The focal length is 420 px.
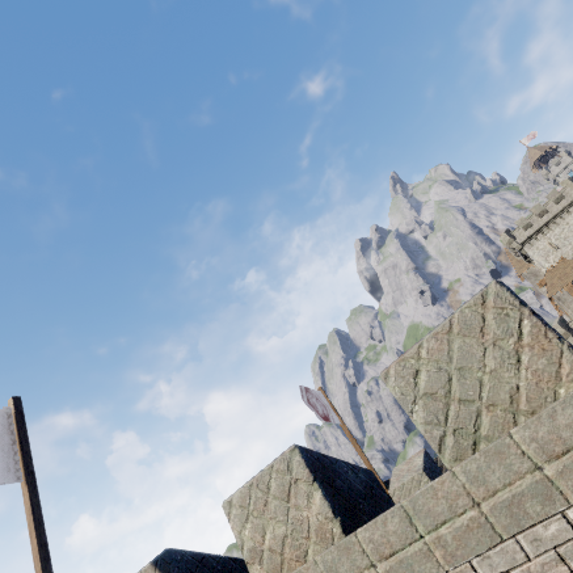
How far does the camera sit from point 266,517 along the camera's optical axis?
4.52 meters

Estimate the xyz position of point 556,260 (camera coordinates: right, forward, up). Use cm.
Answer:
(3696, 6085, 348)

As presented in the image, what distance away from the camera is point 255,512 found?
15.1ft

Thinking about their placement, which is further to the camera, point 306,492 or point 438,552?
point 306,492

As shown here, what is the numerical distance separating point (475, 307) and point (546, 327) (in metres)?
0.52

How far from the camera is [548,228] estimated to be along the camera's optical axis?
61.9 metres

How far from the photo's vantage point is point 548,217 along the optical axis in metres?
61.9

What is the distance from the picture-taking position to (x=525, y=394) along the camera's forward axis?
11.1ft

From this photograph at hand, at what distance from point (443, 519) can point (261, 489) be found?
2037 mm

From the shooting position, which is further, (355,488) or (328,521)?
(355,488)

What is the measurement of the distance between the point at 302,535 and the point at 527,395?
2553mm

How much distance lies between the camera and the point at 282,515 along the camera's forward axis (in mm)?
4414

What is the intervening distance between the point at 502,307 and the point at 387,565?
7.61 ft

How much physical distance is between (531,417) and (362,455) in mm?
12926

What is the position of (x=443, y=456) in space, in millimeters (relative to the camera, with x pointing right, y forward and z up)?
(1316, 3641, -1451)

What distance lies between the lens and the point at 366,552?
3592 mm

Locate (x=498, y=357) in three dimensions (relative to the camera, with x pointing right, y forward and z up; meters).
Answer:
(1.71, 3.54, -0.58)

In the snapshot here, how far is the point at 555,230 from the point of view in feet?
202

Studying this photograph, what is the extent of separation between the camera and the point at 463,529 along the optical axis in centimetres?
322

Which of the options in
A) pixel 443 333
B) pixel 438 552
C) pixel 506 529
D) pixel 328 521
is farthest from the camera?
pixel 328 521

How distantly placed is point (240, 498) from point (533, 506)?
9.77 feet

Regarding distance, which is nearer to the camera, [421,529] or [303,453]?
[421,529]

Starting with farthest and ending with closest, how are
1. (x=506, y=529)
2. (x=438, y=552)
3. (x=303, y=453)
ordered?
1. (x=303, y=453)
2. (x=438, y=552)
3. (x=506, y=529)
